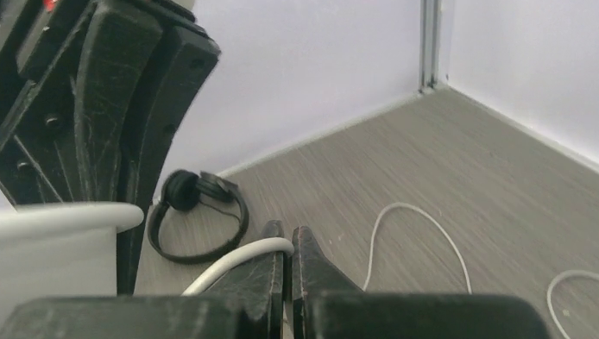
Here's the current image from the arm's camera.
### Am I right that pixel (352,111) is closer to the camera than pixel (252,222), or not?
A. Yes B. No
B

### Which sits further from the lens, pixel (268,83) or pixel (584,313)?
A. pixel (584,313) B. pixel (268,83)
B

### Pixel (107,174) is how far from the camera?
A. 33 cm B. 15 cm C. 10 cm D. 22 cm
B

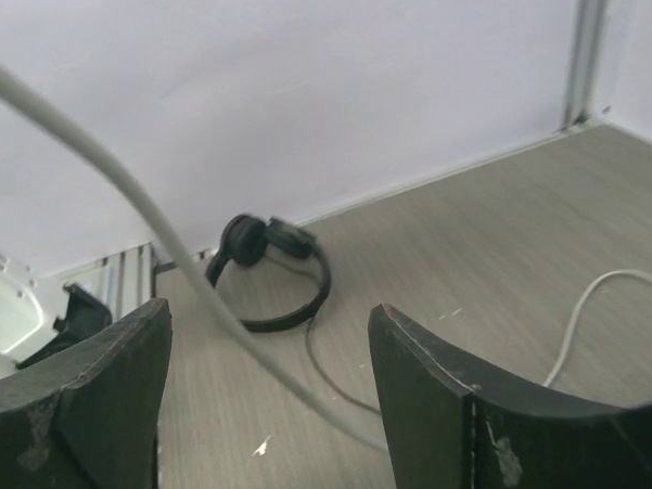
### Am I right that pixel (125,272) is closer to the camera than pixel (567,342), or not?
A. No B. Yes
A

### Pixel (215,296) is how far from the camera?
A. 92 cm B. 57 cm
B

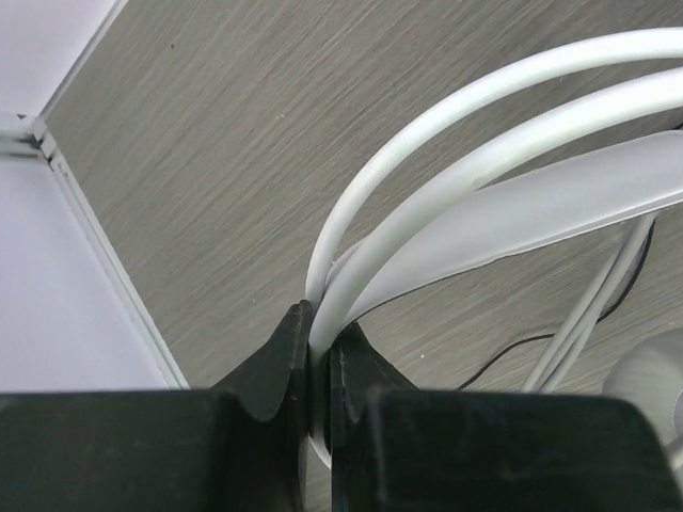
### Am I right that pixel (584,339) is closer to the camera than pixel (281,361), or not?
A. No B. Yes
A

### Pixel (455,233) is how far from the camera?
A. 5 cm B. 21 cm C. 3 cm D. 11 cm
D

